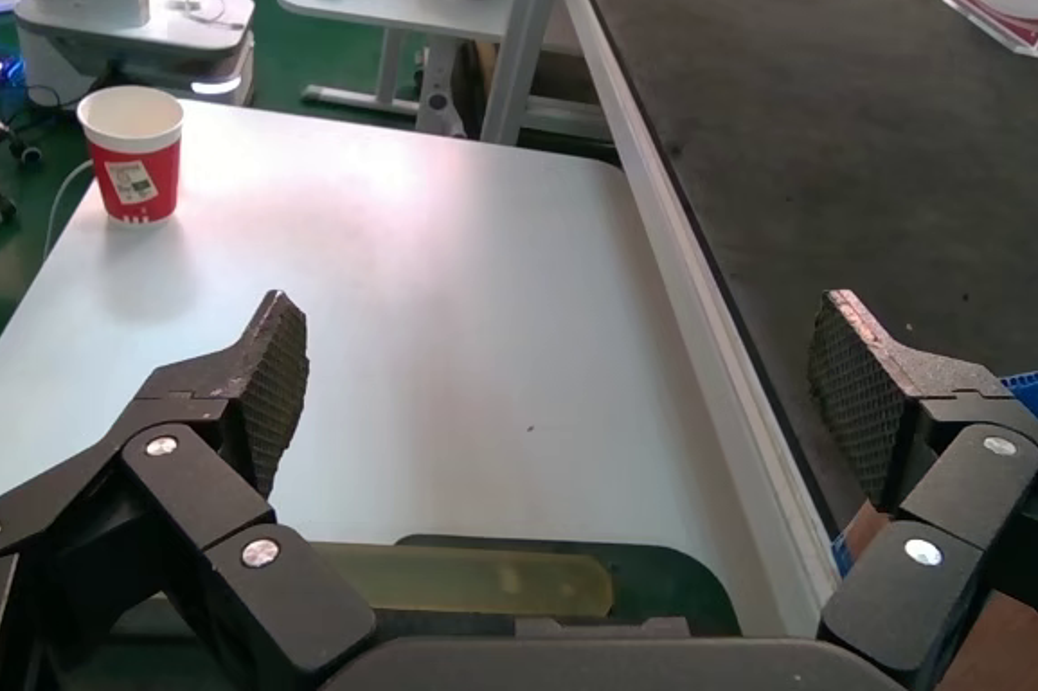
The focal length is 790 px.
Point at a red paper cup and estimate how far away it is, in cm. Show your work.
Position in the image: (130, 152)
Endpoints: (122, 219), (133, 87)
Size in the image = √((133 − 122)² + (219 − 87)²) = 132 px
Physical size ≈ 12.1 cm
Depth = focal length × physical size ÷ size in the image = 790 × 12.1 ÷ 132 = 72.4 cm
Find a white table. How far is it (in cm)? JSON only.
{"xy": [457, 296], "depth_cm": 74.1}
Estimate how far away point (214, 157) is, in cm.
83.9
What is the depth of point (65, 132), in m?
2.170
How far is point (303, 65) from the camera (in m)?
2.793
